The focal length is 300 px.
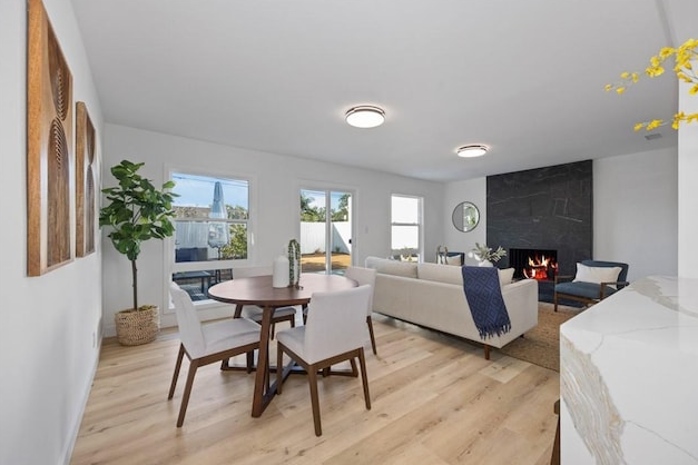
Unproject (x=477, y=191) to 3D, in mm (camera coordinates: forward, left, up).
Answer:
(6676, -2841, 904)

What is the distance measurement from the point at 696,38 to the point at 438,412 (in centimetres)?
231

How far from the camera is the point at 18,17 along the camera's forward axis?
0.95m

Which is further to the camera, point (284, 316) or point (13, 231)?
point (284, 316)

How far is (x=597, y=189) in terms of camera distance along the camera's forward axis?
16.4 ft

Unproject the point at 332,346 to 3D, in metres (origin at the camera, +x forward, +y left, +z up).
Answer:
(1.89, 0.10, -0.71)

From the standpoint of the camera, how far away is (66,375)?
156 centimetres

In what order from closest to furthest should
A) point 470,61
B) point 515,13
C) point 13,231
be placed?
1. point 13,231
2. point 515,13
3. point 470,61

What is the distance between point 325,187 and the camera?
5250 mm

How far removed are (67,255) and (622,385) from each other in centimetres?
207

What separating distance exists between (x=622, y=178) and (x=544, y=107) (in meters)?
3.07

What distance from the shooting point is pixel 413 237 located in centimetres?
680

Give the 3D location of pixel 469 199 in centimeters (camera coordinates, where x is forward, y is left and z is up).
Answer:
(682, -272, 75)

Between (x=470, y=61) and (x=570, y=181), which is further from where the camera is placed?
(x=570, y=181)

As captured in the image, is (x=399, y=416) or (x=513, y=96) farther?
(x=513, y=96)

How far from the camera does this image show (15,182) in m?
0.92

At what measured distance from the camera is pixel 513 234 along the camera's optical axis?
19.6 feet

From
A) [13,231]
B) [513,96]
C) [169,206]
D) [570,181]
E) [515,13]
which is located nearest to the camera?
[13,231]

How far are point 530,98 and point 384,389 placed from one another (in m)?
2.80

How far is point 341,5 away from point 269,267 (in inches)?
97.8

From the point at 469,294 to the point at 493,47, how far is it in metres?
2.01

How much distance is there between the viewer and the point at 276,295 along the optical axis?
6.95 feet

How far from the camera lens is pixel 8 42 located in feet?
2.94
